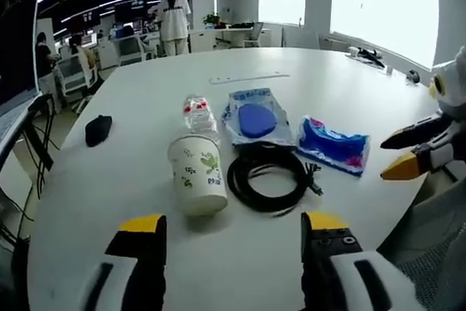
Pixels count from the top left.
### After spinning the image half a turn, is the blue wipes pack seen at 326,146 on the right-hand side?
no

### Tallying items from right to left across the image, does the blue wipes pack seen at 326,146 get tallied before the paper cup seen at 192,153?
yes

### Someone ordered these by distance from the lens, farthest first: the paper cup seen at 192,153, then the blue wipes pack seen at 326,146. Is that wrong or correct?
wrong

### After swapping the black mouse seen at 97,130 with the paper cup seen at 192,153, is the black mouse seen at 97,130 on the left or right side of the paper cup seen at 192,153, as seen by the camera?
right

